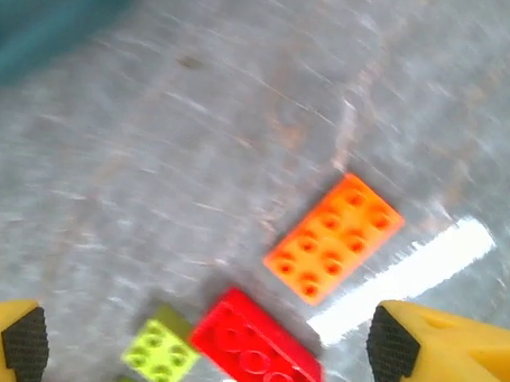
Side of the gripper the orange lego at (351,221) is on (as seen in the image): right
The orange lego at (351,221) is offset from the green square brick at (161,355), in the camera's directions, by 9.3 cm to the right, 7.6 cm up and 2.4 cm back.
